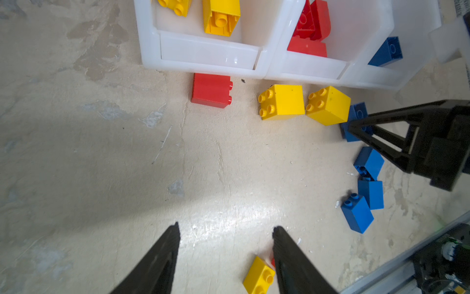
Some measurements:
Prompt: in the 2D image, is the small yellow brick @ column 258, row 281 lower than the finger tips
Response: Yes.

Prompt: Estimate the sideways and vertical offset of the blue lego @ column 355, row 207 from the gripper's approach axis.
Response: Move 172mm to the right and 86mm down.

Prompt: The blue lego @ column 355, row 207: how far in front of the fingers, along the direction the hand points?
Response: 100mm forward.

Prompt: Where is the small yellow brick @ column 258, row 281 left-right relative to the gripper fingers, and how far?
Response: Just about 31mm to the right.

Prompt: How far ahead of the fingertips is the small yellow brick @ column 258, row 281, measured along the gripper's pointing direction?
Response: Something like 29mm.

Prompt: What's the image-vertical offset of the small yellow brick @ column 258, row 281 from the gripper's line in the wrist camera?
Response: About 107mm down.

